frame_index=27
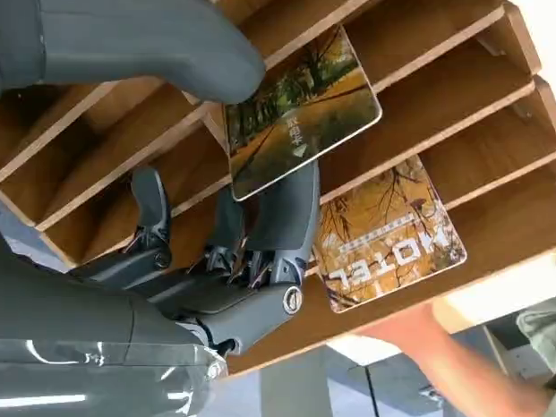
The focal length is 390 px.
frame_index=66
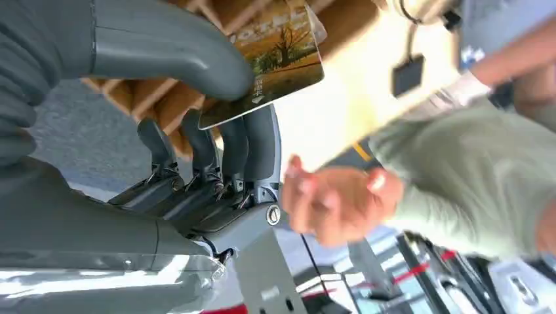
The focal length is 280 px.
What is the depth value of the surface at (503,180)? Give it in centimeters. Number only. 50.4
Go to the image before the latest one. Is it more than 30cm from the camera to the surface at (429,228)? Nope
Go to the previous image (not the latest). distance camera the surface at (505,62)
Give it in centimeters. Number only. 13.3
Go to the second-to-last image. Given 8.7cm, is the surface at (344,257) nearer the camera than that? Nope
